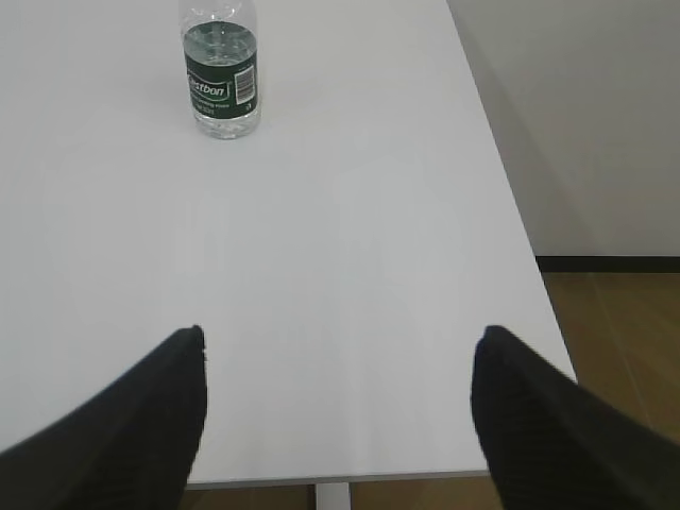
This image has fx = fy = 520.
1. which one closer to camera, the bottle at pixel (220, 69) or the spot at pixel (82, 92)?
the bottle at pixel (220, 69)
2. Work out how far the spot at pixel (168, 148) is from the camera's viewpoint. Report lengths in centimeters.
44 centimeters
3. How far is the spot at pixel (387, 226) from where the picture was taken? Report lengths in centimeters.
41 centimeters
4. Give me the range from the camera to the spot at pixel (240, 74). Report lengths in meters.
0.40 meters
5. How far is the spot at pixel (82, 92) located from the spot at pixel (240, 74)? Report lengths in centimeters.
17 centimeters
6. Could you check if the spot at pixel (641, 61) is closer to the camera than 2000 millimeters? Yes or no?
yes
